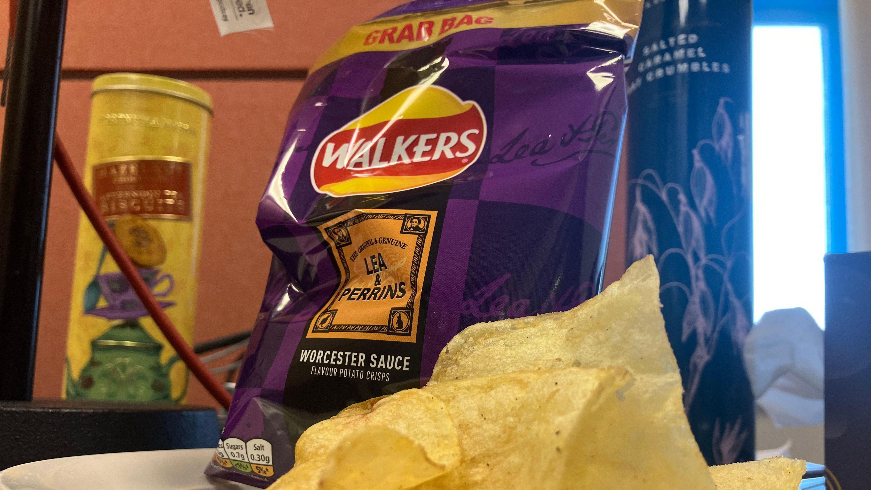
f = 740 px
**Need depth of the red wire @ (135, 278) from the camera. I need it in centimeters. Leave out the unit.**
40.3

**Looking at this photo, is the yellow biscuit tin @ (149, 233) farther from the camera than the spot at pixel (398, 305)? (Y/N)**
Y.

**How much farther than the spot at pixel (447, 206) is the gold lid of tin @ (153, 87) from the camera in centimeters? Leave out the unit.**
11.6

